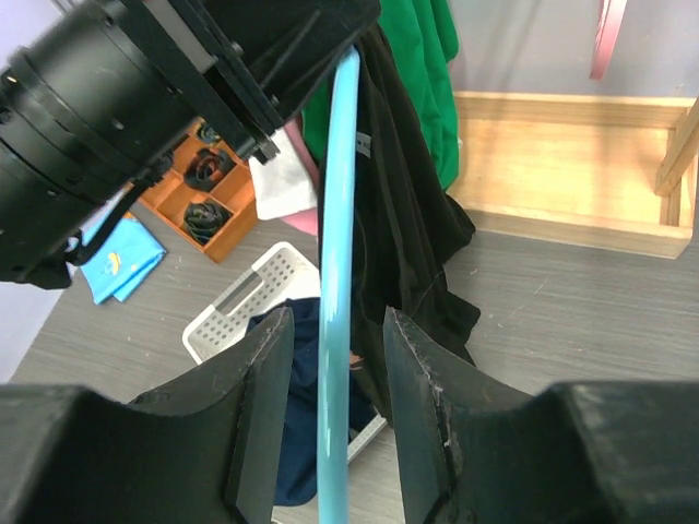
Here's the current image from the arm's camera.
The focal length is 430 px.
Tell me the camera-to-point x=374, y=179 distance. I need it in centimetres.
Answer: 27.4
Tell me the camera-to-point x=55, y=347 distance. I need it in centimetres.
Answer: 78.9
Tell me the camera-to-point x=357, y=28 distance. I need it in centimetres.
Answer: 20.7
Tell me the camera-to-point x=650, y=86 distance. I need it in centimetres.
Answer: 65.0
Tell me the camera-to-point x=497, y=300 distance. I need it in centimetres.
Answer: 59.9
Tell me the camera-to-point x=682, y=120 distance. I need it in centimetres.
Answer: 61.4
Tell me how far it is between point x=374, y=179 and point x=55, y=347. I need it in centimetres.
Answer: 78.5
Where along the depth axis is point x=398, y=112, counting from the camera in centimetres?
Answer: 29.2
